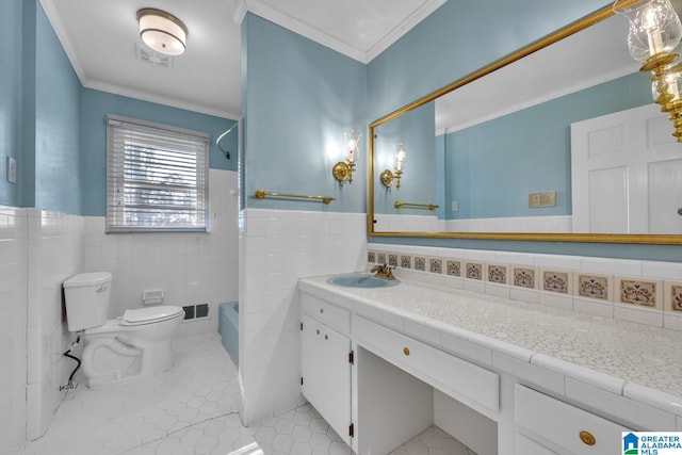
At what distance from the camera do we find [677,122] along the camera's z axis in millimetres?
871

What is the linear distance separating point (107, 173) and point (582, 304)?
3491 millimetres

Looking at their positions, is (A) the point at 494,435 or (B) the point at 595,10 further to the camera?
(A) the point at 494,435

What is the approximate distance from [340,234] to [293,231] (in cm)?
36

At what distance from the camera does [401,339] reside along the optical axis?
3.50 ft

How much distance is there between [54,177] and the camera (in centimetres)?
181

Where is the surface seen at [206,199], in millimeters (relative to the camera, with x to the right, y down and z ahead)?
(-1456, -299, 2980)

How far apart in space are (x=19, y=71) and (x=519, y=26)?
254 cm

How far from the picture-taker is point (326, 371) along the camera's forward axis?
1498 millimetres

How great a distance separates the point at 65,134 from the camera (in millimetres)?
2039

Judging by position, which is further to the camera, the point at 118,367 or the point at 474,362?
the point at 118,367

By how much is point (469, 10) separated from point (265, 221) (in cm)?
160

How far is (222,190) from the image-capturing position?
10.1ft

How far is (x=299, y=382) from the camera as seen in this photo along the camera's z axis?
1776mm

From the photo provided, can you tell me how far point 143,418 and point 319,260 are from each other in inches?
56.1

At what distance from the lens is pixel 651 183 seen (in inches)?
35.6

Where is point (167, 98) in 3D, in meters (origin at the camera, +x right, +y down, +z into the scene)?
(-1.75, -1.30, 2.78)

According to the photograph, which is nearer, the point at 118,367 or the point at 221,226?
the point at 118,367

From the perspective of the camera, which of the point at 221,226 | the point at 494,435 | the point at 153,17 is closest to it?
the point at 494,435

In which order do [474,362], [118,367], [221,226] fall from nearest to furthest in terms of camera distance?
[474,362], [118,367], [221,226]

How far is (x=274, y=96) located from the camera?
174cm

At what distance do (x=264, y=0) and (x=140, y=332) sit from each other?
2.47m

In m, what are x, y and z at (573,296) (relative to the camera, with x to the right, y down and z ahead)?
(0.90, 0.27, 1.06)
